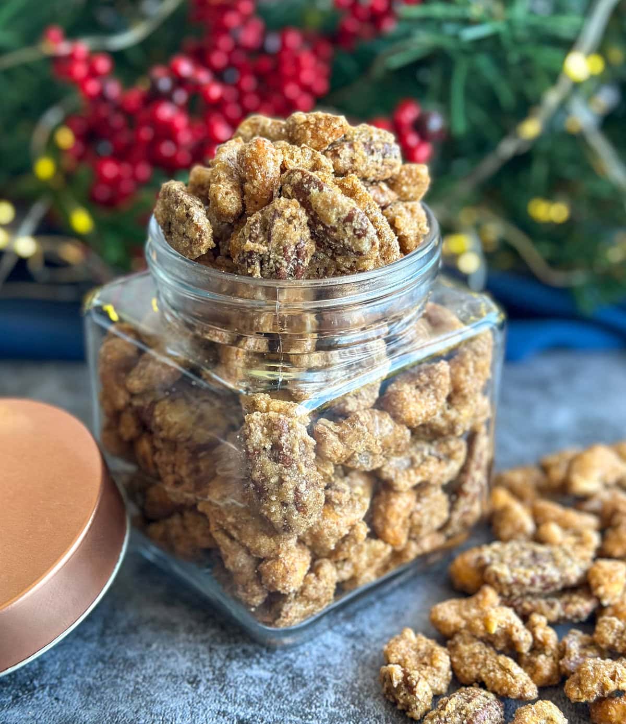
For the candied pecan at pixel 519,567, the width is 0.6 in.
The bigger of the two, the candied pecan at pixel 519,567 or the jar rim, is the jar rim.
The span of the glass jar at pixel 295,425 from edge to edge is 3.7 in.
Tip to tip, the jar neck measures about 2.6 in.
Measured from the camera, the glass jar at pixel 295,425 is 11.8 in away.
